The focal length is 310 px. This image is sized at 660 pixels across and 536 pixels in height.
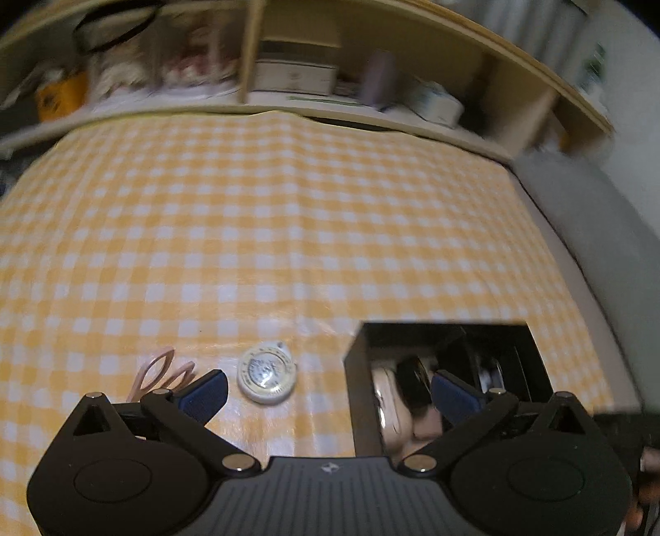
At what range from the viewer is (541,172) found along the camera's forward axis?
567 millimetres

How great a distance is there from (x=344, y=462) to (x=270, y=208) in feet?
1.171

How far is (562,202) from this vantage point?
52.3 cm

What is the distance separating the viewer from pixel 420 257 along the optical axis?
15.46 inches

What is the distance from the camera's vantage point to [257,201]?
0.375m

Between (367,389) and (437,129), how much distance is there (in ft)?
2.094

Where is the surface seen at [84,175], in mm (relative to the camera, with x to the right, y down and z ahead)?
(-367, -188, 323)

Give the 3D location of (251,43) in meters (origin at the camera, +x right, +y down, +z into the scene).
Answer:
(-0.133, -0.440, 0.375)

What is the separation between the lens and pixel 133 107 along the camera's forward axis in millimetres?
425

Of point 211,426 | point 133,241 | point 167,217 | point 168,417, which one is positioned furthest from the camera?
point 167,217

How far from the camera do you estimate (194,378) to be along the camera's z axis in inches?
9.70

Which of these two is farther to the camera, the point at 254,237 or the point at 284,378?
the point at 254,237

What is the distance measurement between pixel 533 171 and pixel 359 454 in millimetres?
741

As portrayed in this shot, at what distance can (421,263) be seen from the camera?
38.8cm

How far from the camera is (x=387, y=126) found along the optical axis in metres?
0.563

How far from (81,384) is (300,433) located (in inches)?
8.12

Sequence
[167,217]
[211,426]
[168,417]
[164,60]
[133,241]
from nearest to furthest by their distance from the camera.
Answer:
[168,417] → [211,426] → [133,241] → [167,217] → [164,60]

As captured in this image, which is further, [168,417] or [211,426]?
[211,426]

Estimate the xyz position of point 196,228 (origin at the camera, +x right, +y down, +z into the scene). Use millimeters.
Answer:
(-154, -85, 330)

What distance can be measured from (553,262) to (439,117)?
0.426 m

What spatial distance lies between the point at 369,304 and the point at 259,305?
0.390 ft

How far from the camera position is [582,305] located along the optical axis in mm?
448

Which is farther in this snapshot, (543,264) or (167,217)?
(543,264)
